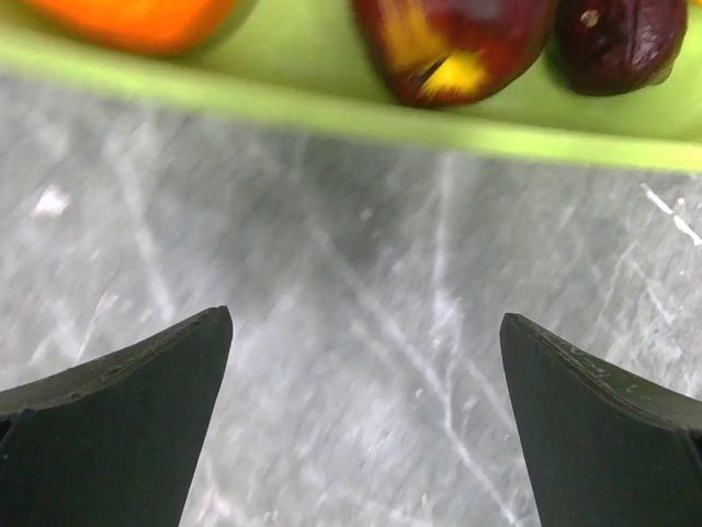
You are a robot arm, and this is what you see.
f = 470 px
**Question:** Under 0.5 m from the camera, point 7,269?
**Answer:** yes

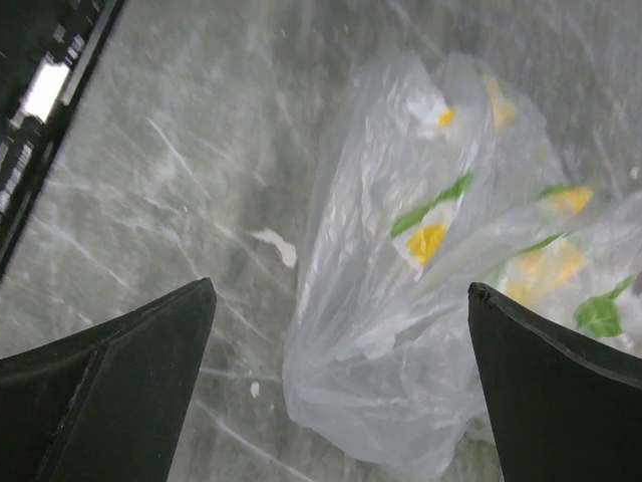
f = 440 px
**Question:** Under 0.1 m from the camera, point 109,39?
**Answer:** no

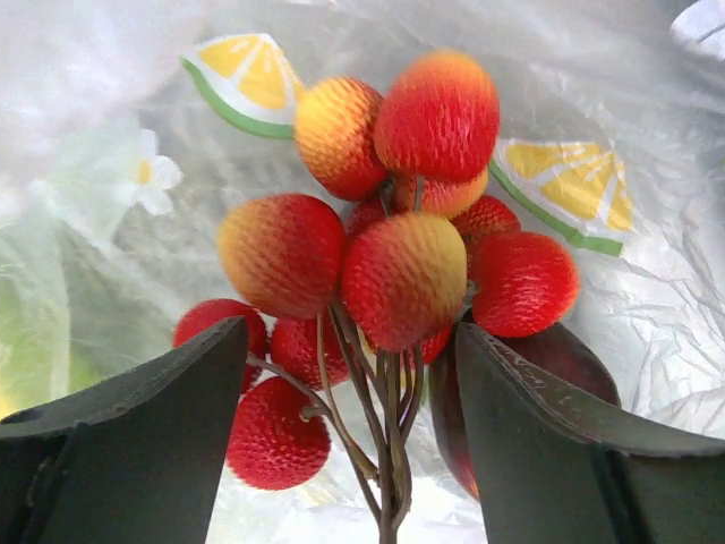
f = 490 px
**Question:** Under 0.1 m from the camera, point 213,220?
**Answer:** no

